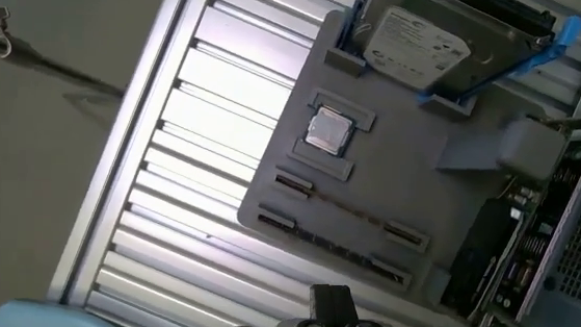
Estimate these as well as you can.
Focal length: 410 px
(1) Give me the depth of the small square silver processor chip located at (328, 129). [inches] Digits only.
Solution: 14
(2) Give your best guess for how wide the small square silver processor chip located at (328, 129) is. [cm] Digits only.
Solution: 3
